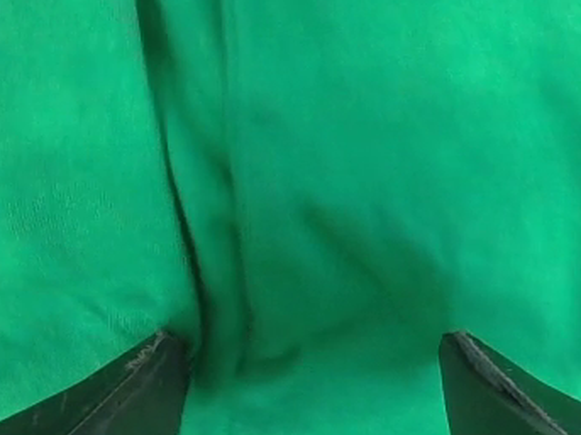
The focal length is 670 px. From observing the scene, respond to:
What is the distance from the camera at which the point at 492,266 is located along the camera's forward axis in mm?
144

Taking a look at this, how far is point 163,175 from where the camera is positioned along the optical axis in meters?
0.13

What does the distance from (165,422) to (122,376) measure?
0.02 metres

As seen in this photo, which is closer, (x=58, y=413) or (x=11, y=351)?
(x=58, y=413)

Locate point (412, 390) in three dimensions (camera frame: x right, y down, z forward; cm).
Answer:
(2.9, 4.1, 15.6)

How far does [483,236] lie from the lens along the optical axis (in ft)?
0.46

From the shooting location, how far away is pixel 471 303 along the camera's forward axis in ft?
0.48

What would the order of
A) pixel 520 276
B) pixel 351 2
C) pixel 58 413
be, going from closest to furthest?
1. pixel 58 413
2. pixel 351 2
3. pixel 520 276

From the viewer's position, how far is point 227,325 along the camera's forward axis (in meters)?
0.15

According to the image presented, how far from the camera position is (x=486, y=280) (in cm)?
14.5

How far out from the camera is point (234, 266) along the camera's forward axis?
143 millimetres

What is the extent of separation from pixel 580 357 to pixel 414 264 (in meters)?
0.05

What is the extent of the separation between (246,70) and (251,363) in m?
0.07

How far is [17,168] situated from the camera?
0.13 m

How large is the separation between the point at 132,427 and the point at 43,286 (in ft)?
0.15

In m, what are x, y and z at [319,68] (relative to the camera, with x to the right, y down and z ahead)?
(0.006, -0.028, 0.128)

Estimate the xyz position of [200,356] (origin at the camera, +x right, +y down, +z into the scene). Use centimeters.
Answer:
(-2.0, 3.2, 15.1)

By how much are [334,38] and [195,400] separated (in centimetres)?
8.7

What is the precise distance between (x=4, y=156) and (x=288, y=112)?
0.180 ft

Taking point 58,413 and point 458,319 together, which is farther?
point 458,319

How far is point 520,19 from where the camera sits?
0.410 feet

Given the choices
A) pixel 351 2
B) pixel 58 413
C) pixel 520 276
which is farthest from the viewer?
pixel 520 276
